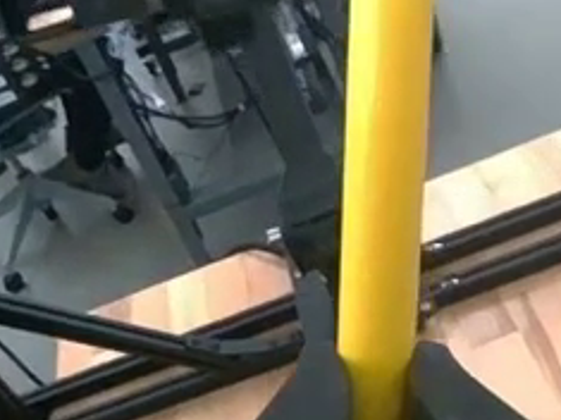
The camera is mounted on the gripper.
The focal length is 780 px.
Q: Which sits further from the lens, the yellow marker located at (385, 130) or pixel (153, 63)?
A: pixel (153, 63)
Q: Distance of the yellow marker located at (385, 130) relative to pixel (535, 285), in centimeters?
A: ~65.9 centimeters
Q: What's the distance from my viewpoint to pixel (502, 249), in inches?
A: Roughly 29.1 inches from the viewpoint.
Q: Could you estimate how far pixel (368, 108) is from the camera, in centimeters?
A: Close to 9.0 centimeters.
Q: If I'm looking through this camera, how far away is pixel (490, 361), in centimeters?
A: Around 65.5 centimeters.
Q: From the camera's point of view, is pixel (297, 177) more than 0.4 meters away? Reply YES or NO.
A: YES
